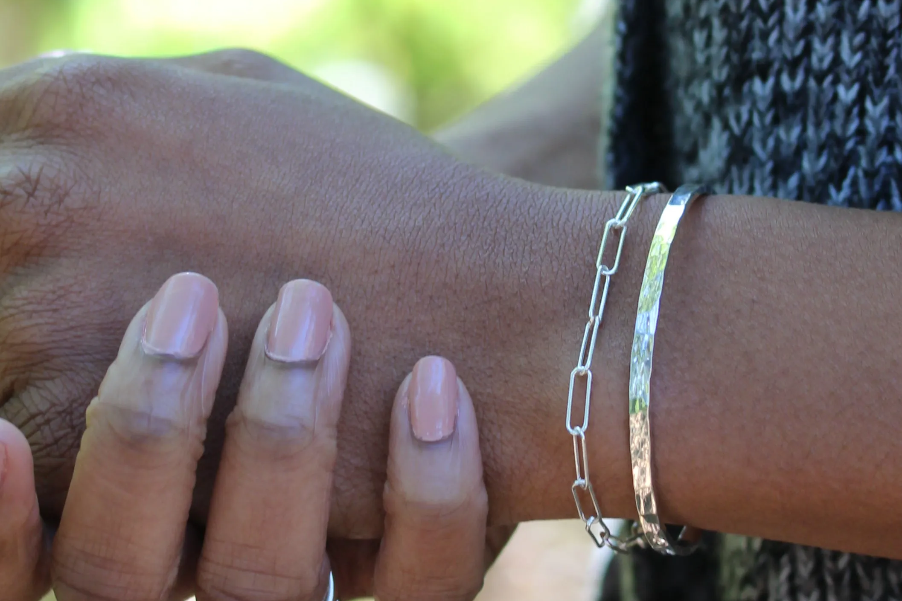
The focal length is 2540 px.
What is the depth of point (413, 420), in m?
0.395
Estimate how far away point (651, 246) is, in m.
0.395
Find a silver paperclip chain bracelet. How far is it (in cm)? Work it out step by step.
Position in the image: (635, 382)
Opposite edges: (621, 550), (635, 183)
Span in the image = sqrt((635 - 621)^2 + (550 - 183)^2) = 367 px
Physical span ≈ 5.7 cm
Depth = focal length * physical span / span in the image = 2540 * 5.7 / 367 = 39.4 cm
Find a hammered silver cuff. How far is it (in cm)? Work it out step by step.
Position in the image: (646, 382)
Opposite edges: (650, 546), (676, 192)
Span in the image = sqrt((676 - 650)^2 + (546 - 192)^2) = 355 px
Physical span ≈ 5.5 cm
Depth = focal length * physical span / span in the image = 2540 * 5.5 / 355 = 39.4 cm
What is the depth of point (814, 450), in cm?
38.1
